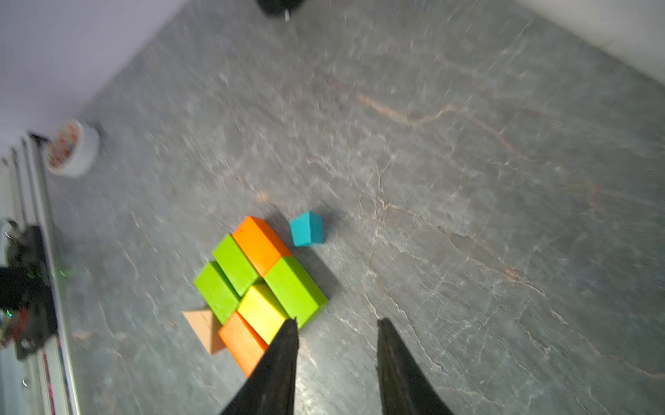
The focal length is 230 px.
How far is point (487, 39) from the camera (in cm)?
25.7
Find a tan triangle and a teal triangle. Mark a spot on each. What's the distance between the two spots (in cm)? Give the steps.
Tan triangle: at (202, 329), depth ≈ 24.8 cm
Teal triangle: at (306, 229), depth ≈ 24.0 cm
Gap in the image plane ≈ 15.0 cm
Depth gap = 24.8 - 24.0 = 0.8 cm
Straight-line distance = sqrt(gap in the image plane^2 + depth gap^2) = sqrt(15.0^2 + 0.8^2) = 15.0 cm
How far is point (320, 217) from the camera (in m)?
0.263
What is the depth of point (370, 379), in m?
0.220
